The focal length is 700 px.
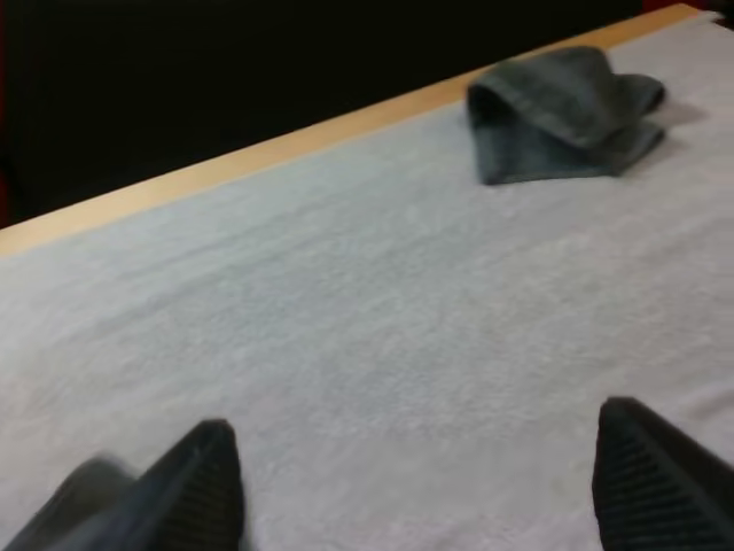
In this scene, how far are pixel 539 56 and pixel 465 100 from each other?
0.291 ft

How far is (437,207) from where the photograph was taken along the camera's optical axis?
57.6cm

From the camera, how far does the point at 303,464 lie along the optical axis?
1.329 feet

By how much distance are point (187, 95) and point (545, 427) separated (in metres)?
0.781

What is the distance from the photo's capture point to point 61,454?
1.420 ft

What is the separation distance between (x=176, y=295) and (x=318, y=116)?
22.27 inches

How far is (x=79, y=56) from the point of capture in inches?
37.58

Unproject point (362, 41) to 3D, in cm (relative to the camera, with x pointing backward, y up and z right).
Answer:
(-98.0, 34.3, -2.8)

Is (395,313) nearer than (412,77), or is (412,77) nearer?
(395,313)

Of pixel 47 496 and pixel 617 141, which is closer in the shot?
pixel 47 496

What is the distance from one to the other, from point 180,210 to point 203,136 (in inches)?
17.39

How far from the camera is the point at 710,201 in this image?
0.539 meters

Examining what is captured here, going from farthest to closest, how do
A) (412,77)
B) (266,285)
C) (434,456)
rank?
1. (412,77)
2. (266,285)
3. (434,456)

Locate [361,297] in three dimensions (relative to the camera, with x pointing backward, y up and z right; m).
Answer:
(-0.504, -0.007, -0.015)

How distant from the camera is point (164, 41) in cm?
94.2

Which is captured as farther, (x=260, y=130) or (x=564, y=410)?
(x=260, y=130)

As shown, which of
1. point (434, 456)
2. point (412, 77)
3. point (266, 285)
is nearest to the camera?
point (434, 456)

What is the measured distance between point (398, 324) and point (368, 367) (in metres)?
0.042

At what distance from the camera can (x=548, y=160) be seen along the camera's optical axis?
595mm

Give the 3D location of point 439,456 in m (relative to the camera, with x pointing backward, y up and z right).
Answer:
(-0.396, -0.095, 0.032)

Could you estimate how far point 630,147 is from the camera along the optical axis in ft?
1.947

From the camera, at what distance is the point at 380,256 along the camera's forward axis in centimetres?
53.7
